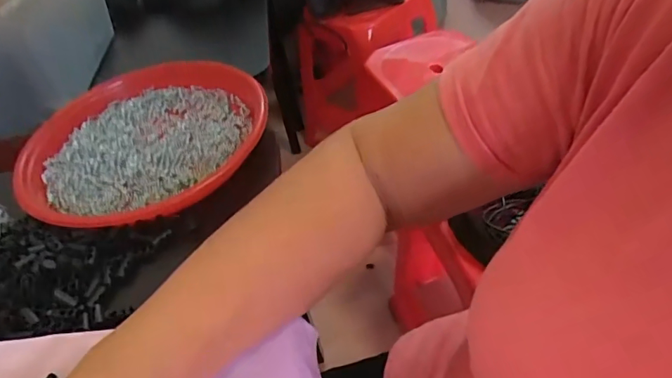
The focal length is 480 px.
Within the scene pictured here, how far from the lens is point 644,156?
7.68 inches

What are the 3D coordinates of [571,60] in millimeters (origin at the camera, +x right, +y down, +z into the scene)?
(115, -62, 229)

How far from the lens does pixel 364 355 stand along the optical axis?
112.1 cm

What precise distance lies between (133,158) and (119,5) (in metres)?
0.36

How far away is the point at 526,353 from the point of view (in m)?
0.22

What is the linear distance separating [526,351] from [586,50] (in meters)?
0.14

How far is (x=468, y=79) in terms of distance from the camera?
10.89 inches

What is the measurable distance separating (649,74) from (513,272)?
106 mm

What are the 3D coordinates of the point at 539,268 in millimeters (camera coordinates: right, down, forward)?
(96, 37, 224)

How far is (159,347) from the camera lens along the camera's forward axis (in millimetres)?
252

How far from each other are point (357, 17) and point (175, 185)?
950mm

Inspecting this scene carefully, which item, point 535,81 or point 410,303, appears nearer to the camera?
point 535,81

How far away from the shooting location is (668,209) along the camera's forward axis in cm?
18.7

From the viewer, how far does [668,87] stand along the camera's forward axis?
0.19m

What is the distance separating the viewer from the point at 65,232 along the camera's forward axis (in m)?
0.39

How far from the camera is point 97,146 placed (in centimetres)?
47.5

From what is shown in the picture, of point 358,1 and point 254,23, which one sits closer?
point 254,23

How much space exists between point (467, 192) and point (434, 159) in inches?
1.75

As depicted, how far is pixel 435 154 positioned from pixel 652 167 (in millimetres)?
123

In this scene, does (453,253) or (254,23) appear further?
(254,23)

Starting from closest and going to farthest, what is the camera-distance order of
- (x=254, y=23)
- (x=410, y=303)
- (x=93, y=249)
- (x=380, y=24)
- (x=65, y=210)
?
(x=93, y=249) → (x=65, y=210) → (x=254, y=23) → (x=410, y=303) → (x=380, y=24)

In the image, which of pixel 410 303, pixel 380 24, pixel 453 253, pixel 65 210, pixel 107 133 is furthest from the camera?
pixel 380 24

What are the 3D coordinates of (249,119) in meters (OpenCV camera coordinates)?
(-0.088, -0.071, 0.488)
